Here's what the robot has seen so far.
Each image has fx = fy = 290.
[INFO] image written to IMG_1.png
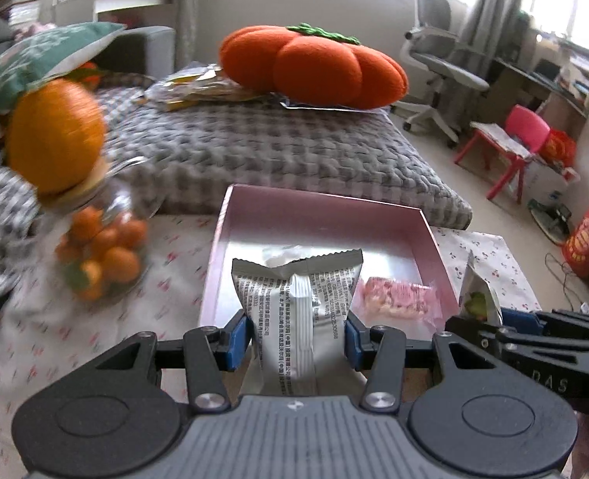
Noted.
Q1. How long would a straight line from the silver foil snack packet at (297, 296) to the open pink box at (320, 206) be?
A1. 23.7 cm

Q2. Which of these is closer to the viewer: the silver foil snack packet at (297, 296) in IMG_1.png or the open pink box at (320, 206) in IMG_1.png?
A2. The silver foil snack packet

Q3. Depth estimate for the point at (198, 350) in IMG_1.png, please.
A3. 8.2 cm

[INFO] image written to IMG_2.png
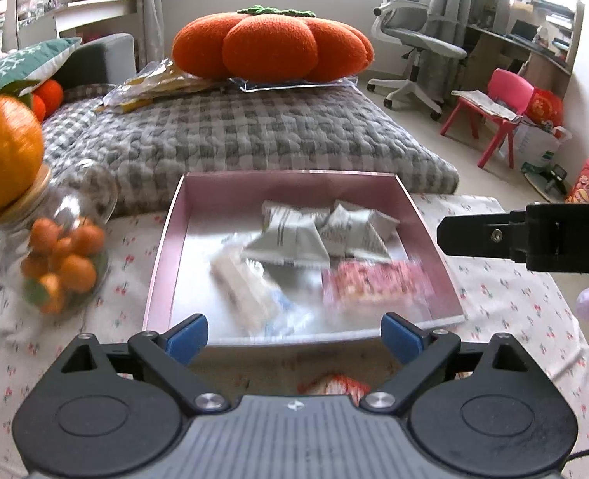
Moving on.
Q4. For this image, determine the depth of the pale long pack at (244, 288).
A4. 23.5 cm

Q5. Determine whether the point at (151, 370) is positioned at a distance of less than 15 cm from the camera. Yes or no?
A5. Yes

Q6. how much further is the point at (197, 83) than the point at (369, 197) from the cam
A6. 7.9 cm

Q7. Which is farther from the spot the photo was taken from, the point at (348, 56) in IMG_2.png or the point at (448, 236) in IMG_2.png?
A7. The point at (348, 56) in IMG_2.png

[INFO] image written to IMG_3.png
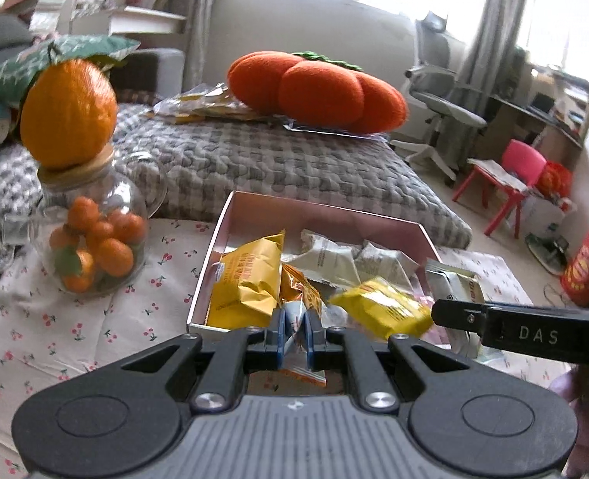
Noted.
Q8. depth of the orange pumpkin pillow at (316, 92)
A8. 40.7 cm

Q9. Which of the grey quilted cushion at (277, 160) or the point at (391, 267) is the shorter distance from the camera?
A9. The point at (391, 267)

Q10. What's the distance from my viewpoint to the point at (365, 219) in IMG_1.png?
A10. 36.9 cm

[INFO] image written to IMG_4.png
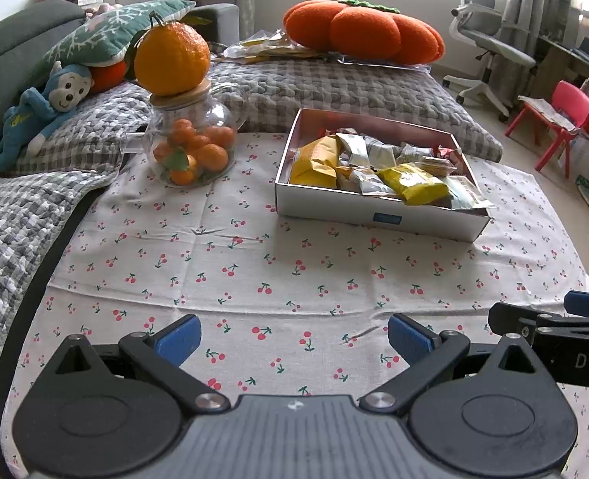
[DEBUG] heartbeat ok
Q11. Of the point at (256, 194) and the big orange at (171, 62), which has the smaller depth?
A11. The big orange at (171, 62)

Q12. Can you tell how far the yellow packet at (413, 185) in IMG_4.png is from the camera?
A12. 28.4 cm

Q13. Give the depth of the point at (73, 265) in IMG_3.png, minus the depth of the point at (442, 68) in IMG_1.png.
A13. -103.6 cm

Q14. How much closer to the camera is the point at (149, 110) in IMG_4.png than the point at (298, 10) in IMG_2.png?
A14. 103.7 cm

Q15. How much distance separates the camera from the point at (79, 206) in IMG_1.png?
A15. 19.9 cm

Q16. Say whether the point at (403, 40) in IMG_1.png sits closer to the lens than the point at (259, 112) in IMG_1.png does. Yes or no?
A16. No

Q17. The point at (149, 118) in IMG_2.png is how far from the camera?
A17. 34.8 cm

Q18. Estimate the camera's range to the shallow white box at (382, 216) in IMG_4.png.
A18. 30.6 cm

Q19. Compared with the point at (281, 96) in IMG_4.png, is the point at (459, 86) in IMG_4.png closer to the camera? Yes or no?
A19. No

